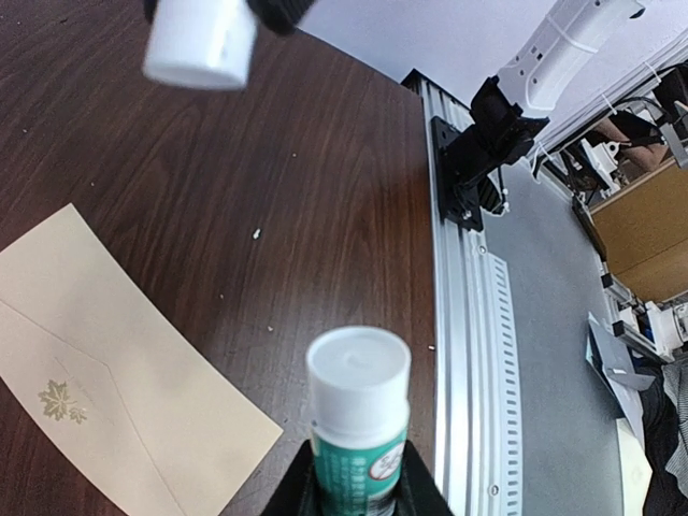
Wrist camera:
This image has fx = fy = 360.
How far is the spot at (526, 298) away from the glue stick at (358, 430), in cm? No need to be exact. 45
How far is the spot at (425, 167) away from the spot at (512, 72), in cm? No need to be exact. 17
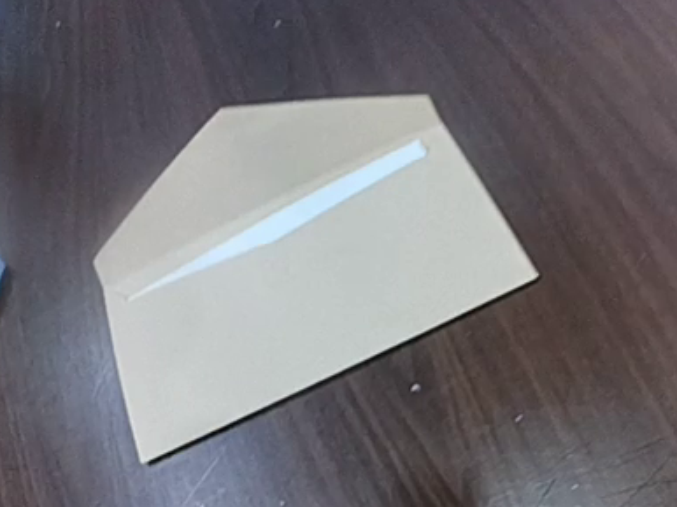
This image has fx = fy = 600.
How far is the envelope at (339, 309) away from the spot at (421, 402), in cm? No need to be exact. 6
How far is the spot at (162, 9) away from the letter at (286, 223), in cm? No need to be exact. 26
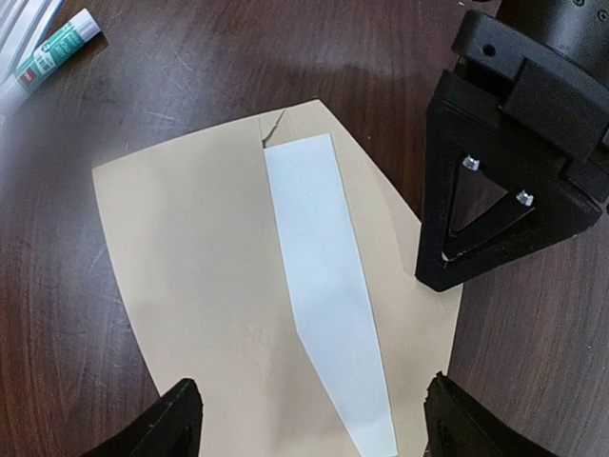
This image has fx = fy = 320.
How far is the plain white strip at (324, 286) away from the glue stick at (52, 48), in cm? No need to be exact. 21
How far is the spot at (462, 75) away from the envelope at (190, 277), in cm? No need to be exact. 14
